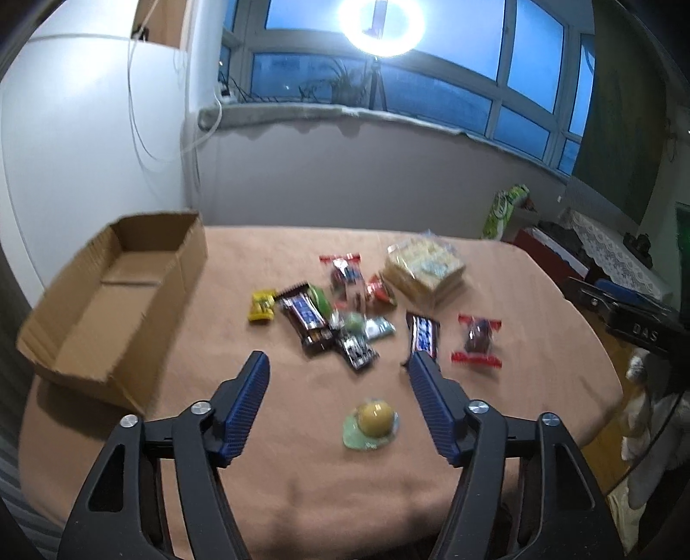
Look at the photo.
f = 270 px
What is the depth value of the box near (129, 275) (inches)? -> 10.9
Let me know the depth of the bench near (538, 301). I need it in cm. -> 35.3
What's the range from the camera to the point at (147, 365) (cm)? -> 16.9
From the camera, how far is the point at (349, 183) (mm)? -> 793
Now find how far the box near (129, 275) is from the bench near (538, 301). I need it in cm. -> 62.5
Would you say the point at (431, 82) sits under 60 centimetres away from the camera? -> No.
